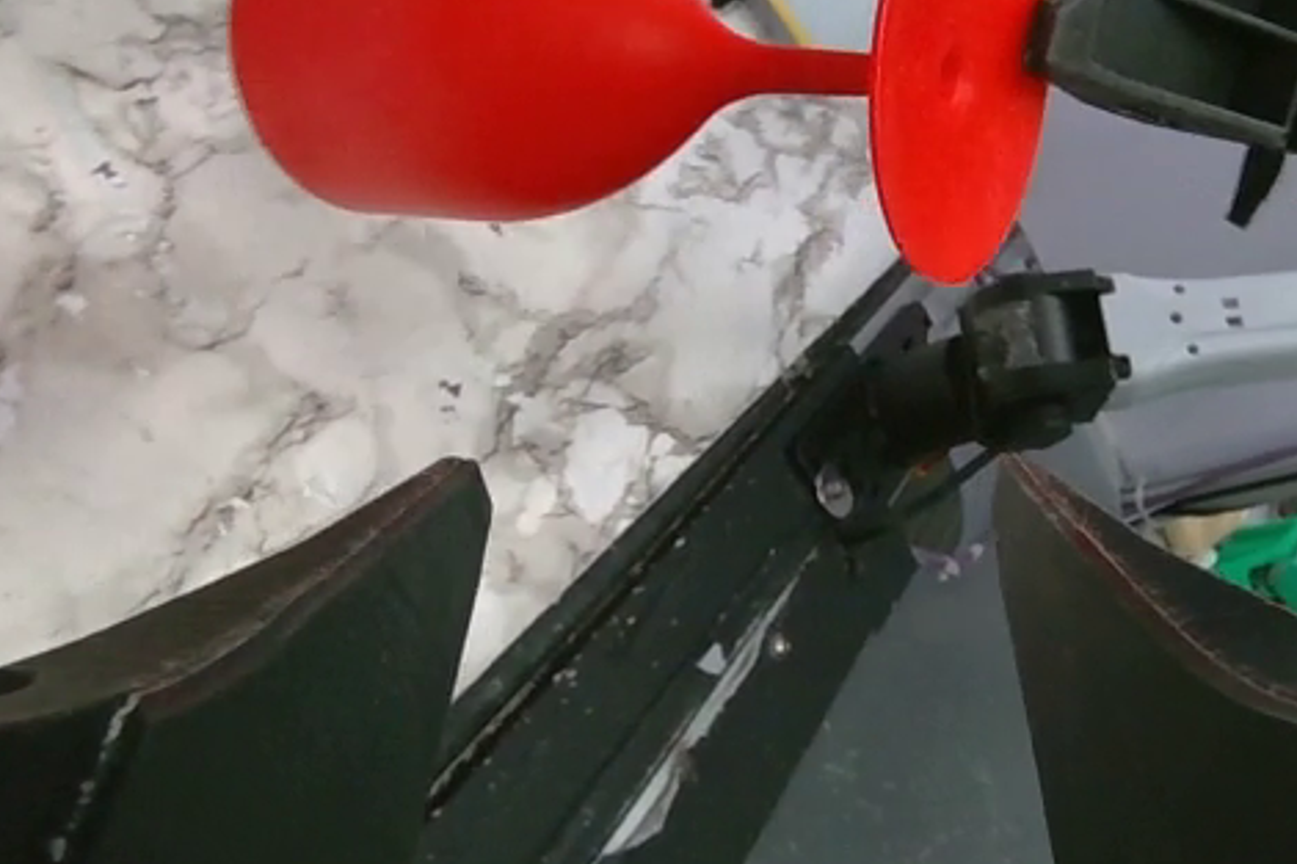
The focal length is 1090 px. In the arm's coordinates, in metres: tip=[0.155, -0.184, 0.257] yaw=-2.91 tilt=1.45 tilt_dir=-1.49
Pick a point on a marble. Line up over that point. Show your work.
Marble: pixel (166, 360)
Where the gripper would land: (55, 701)
Offset right in the picture ≈ 0.001 m
Offset up in the picture ≈ 0.105 m
Picture right, in the arm's axes = (cos(yaw), sin(yaw)) = (cos(-2.91), sin(-2.91)) = (-0.973, -0.230)
Picture up, in the arm's axes = (-sin(yaw), cos(yaw)) = (0.230, -0.973)
Move = offset right × picture right + offset up × picture up = 0.001 × (-0.973, -0.230) + 0.105 × (0.230, -0.973) = (0.023, -0.102) m
Goal = tip + move = (0.155, -0.184) + (0.023, -0.102) = (0.178, -0.286) m
Length of the move = √(0.023² + (-0.102)²) = 0.105 m
Lined up to begin with (within 0.02 m)? 0.105 ≥ 0.02, so no
